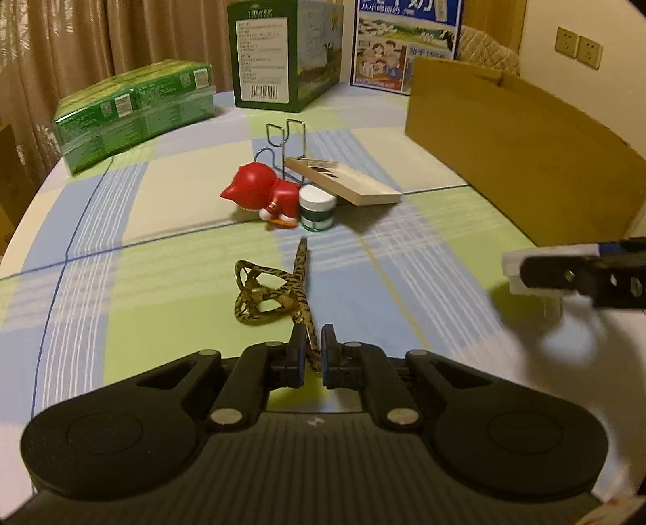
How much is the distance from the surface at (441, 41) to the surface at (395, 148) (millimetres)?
334 millimetres
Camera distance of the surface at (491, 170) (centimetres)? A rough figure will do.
29 centimetres
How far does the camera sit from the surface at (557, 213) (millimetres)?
218 millimetres
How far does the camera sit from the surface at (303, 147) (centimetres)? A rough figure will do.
37 centimetres
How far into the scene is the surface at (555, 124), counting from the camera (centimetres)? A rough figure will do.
19 centimetres
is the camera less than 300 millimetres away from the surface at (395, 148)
no
